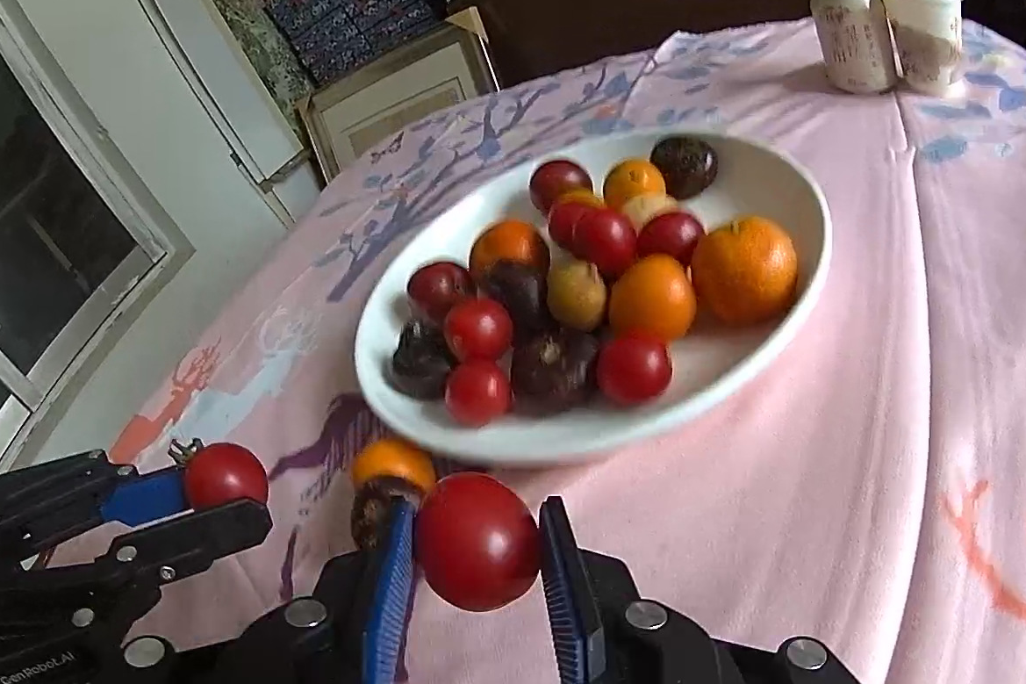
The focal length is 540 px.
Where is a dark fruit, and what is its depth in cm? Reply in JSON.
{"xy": [554, 370], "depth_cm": 22.1}
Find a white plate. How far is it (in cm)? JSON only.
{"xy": [759, 180], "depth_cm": 25.3}
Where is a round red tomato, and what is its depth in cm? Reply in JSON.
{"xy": [222, 473], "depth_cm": 16.4}
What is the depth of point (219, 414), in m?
0.400
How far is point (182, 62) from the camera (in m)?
1.180
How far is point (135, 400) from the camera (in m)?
1.163
